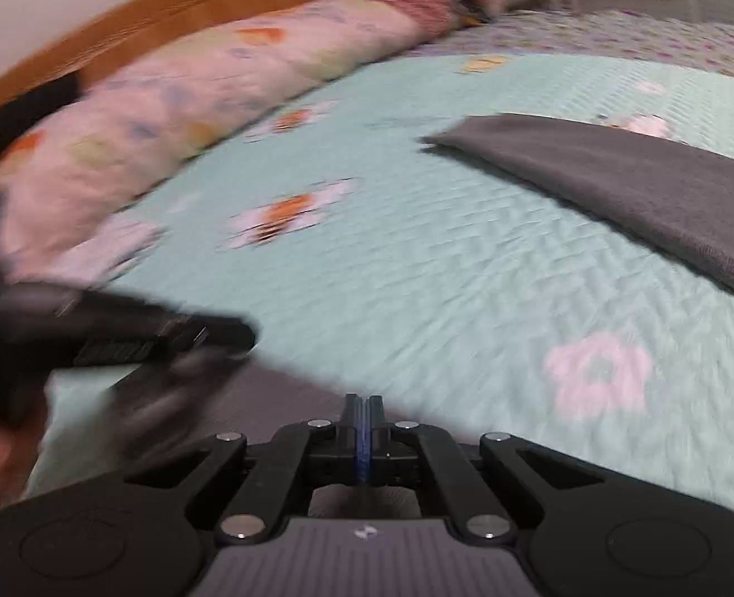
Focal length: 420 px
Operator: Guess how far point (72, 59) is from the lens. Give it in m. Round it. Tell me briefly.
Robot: It's 0.87 m away.
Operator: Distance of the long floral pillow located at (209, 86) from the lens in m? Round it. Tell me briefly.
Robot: Roughly 0.70 m from the viewpoint.
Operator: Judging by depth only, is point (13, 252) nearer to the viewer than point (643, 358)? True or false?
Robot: False
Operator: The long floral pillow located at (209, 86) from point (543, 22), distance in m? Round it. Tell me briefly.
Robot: Best guess: 0.96 m.
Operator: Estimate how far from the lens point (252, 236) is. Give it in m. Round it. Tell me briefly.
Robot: Around 0.39 m.
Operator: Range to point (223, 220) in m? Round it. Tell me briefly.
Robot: Around 0.45 m.
